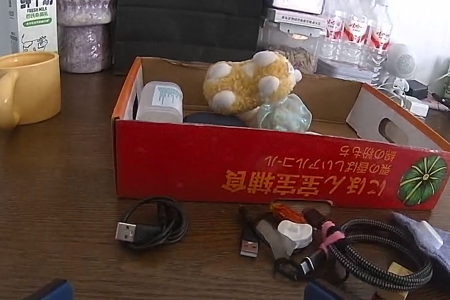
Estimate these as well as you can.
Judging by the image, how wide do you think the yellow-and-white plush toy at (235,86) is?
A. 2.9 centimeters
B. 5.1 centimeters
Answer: B. 5.1 centimeters
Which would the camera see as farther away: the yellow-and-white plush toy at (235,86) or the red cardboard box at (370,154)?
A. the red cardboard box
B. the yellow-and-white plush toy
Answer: B. the yellow-and-white plush toy
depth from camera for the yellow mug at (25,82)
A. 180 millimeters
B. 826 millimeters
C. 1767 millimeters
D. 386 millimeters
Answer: D. 386 millimeters
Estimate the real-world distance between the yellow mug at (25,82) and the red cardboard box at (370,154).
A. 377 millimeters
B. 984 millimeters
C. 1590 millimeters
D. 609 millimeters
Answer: A. 377 millimeters
